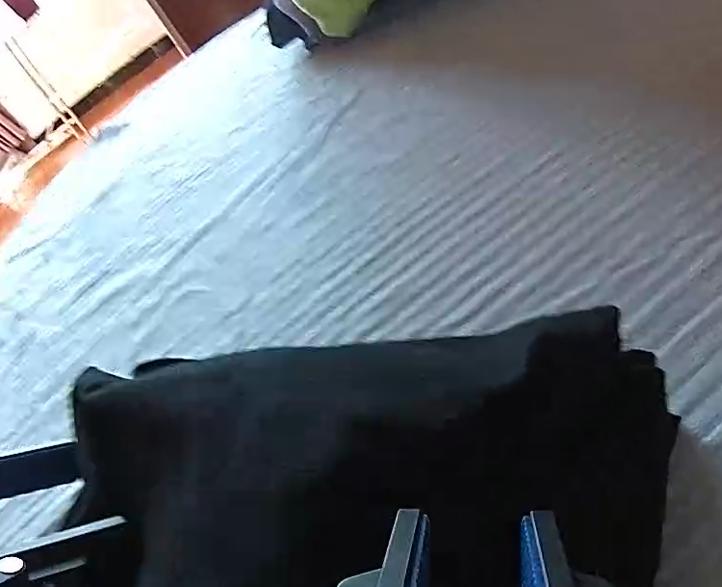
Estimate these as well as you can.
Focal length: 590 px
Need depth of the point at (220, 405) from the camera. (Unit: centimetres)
18.8 centimetres.
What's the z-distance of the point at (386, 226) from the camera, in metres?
0.278 metres.
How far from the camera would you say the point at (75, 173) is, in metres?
0.590 metres.
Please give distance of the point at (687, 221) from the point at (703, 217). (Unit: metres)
0.007 metres.
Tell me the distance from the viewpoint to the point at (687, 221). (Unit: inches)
8.0 inches.
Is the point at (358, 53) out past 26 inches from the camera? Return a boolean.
False
